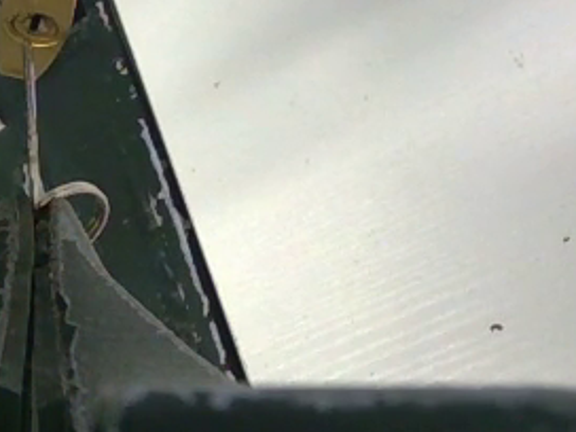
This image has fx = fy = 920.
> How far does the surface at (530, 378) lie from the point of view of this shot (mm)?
346 mm or so.
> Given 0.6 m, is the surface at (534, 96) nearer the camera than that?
yes
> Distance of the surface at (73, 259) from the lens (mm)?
I'd estimate 112 mm.
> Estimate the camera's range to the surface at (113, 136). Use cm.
About 42.4 cm.
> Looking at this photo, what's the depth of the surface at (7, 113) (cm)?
The camera is 44.7 cm from the surface at (7, 113).
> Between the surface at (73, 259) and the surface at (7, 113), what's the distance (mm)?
I'd say 359 mm.
